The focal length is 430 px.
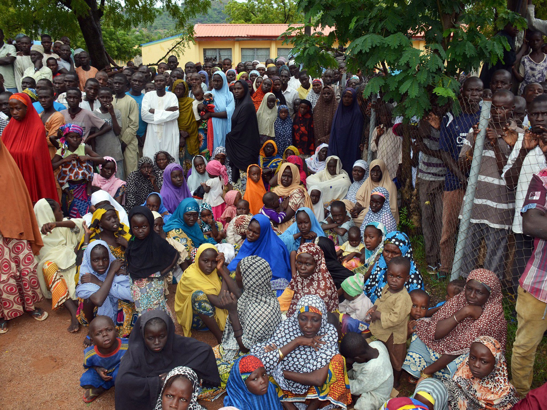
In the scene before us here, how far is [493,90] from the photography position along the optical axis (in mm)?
5516

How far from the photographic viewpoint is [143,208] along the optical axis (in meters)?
4.58

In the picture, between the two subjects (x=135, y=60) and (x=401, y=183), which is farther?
(x=135, y=60)

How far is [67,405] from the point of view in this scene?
3818mm

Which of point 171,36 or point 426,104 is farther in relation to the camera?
point 171,36

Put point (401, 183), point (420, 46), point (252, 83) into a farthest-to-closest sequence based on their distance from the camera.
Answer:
point (420, 46) > point (252, 83) > point (401, 183)

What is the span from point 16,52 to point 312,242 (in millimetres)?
8111

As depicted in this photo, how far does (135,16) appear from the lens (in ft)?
43.7

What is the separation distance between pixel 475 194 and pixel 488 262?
733mm

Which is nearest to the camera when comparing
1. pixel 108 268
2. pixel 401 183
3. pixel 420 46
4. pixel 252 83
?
pixel 108 268

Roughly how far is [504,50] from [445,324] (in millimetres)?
4645

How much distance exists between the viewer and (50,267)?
5.05 meters

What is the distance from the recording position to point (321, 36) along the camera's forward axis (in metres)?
5.81

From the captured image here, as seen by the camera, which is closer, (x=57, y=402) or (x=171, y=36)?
(x=57, y=402)

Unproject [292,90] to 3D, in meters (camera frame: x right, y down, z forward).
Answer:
(0.44, -2.61, 9.84)

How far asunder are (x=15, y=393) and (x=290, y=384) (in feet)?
8.34

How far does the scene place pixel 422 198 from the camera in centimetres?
570

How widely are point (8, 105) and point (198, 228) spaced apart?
314 centimetres

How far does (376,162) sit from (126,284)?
3716 millimetres

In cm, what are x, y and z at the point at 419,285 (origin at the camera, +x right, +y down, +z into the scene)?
(152, 84, 448)

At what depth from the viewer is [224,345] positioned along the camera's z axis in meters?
4.38

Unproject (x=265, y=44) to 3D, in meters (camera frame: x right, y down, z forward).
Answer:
(-0.52, -9.95, 26.78)

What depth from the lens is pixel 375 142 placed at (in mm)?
6773
